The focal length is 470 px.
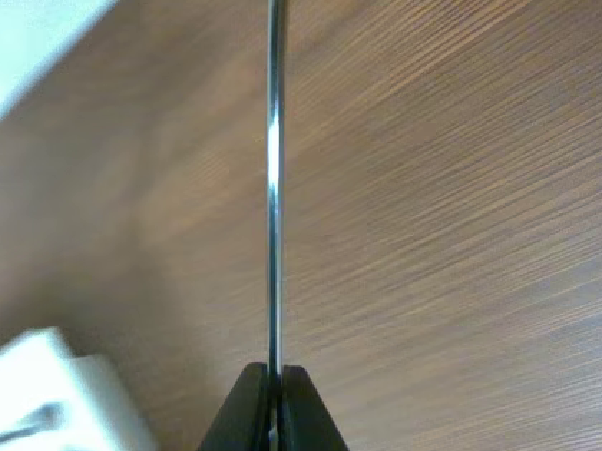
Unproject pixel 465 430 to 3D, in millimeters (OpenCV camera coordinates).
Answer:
(84, 105, 245)

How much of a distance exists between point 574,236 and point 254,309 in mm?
166

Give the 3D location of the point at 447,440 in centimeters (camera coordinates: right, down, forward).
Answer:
(7.6, 11.2, 24.8)

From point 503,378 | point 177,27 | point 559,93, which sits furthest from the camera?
point 177,27

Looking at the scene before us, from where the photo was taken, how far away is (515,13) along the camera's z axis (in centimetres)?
21.3

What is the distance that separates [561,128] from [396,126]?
0.237 ft

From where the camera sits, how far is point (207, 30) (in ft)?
0.846

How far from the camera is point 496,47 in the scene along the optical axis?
21.7 centimetres

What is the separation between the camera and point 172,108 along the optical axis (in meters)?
0.270

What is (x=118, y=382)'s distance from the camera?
1.012 feet

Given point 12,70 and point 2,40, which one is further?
point 12,70

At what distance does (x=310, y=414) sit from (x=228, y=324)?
0.701ft

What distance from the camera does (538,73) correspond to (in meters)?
0.214

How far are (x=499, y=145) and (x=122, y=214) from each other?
21.9cm

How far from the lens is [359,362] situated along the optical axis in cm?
25.7

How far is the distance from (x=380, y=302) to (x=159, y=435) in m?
0.176

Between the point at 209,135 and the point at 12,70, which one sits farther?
the point at 12,70

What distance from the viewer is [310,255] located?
25.7cm

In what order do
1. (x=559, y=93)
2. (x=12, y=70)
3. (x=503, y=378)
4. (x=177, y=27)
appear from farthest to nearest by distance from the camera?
(x=12, y=70) > (x=177, y=27) > (x=503, y=378) > (x=559, y=93)

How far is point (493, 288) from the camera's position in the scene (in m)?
0.232

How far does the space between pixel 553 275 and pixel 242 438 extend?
20.3 cm

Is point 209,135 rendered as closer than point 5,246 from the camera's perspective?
Yes

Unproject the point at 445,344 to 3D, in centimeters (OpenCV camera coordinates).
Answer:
(7.3, 6.0, 24.2)
